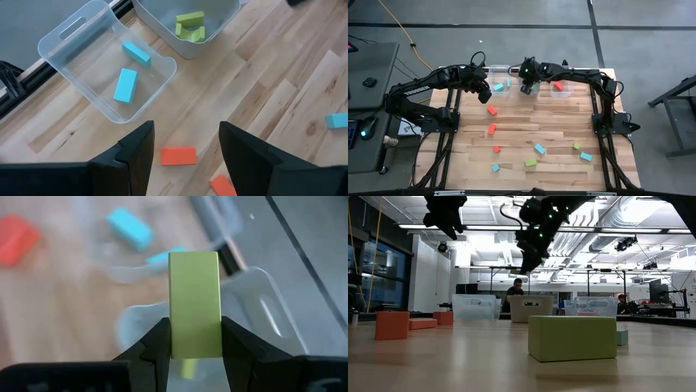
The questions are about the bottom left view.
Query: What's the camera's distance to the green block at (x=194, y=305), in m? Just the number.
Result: 0.098
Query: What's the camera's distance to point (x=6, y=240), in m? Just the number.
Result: 0.223
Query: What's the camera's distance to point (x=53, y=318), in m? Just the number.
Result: 0.237
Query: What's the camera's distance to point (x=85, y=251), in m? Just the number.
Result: 0.271
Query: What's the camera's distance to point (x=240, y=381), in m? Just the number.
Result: 0.071
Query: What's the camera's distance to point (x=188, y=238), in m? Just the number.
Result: 0.314
